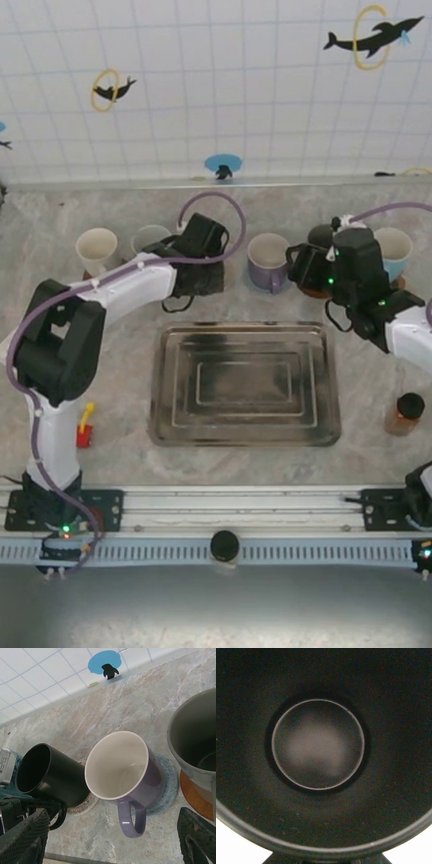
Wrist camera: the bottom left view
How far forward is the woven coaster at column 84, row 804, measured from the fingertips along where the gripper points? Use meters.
About 0.176 meters.
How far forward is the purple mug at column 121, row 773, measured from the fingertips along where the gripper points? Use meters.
About 0.180 meters.
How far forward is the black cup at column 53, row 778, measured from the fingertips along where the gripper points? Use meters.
About 0.148 meters.
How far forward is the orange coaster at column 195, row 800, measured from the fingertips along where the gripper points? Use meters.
About 0.112 meters.
